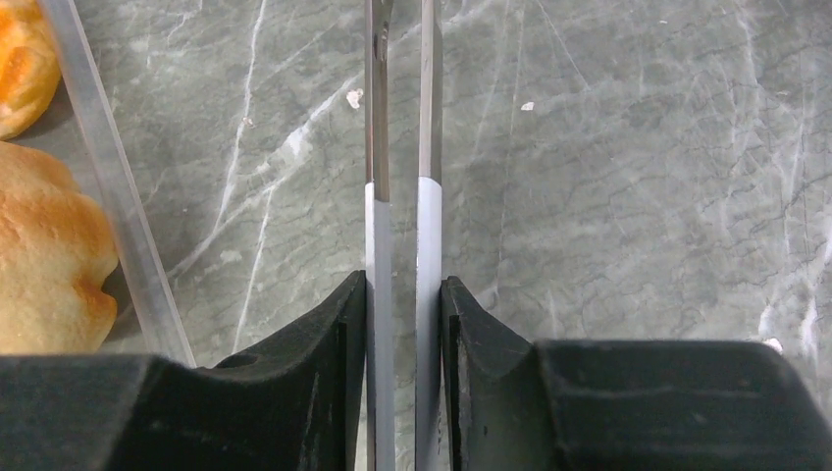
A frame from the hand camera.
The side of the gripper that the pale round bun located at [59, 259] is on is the left.
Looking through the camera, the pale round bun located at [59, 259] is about 125 millimeters away.
